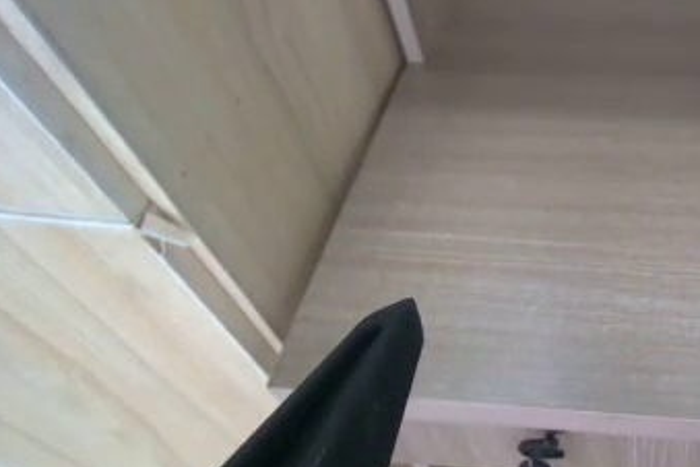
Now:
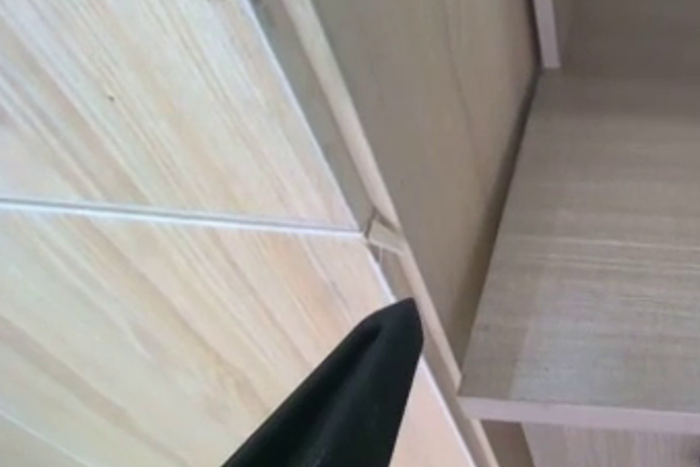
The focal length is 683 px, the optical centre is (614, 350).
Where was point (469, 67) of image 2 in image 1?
[288, 62]
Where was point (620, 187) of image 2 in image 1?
[461, 180]
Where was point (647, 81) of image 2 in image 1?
[507, 76]
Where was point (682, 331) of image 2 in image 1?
[496, 322]
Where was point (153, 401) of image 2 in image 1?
[13, 394]
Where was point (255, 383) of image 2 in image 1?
[97, 374]
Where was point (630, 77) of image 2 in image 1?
[491, 72]
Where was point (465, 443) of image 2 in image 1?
hidden
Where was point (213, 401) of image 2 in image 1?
[69, 394]
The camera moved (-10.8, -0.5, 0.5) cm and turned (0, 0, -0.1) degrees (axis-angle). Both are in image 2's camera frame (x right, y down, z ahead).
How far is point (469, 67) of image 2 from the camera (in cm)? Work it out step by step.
Same point in image 1: (288, 62)
Lens distortion: small
With the camera's turn undone = (288, 62) rotated by (0, 0, 0.1) degrees = (289, 61)
Disparity in x = 289 − 469 = -180 px
Pixels from centre = 289 − 614 = -325 px
Depth = (focal length × move right − pixels from centre × move ahead) ÷ disparity = (683 × (-10.8) − (-325) × 0.5) ÷ (-180) = (-7376.4 − (-162.5)) ÷ (-180) = -7213.9 ÷ (-180) = 40.1 cm
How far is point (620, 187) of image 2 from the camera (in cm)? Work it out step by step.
Same point in image 1: (461, 180)
Lens distortion: small
With the camera's turn undone = (461, 180) rotated by (0, 0, 0.1) degrees = (461, 180)
Disparity in x = 461 − 620 = -159 px
Pixels from centre = 461 − 614 = -153 px
Depth = (focal length × move right − pixels from centre × move ahead) ÷ disparity = (683 × (-10.8) − (-153) × 0.5) ÷ (-159) = (-7376.4 − (-76.5)) ÷ (-159) = -7299.9 ÷ (-159) = 45.9 cm
